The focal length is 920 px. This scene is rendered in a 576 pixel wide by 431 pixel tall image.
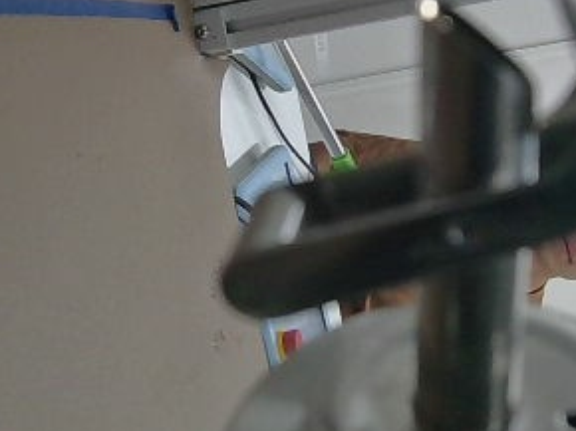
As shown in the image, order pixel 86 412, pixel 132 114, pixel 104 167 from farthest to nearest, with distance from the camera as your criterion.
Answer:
pixel 132 114, pixel 104 167, pixel 86 412

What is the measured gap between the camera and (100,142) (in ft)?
1.579

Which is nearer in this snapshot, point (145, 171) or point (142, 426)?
point (142, 426)

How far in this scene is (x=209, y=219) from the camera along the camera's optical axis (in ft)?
2.030

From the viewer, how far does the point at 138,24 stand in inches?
21.66

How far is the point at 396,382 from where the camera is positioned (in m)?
0.179

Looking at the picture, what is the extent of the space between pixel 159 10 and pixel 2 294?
0.258 meters

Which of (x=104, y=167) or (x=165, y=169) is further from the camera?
(x=165, y=169)

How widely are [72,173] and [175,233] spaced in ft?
0.394

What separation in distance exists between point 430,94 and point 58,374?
30.4 centimetres

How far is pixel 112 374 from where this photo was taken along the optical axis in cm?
46.2

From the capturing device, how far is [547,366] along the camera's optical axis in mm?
179

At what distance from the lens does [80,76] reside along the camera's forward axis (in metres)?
0.472

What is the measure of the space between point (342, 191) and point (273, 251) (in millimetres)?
28

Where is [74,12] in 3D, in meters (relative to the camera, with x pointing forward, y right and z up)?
(0.473, -0.108, 0.103)

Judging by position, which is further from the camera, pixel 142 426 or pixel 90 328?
pixel 142 426

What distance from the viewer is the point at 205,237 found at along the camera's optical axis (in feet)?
1.988

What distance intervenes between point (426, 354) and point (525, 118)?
0.152ft

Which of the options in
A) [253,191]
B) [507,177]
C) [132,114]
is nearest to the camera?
[507,177]

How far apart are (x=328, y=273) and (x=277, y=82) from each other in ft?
3.311

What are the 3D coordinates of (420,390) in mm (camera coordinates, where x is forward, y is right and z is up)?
(169, 24, -32)

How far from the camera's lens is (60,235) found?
0.431 meters

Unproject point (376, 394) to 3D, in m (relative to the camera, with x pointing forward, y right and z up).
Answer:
(0.177, 0.017, -0.034)
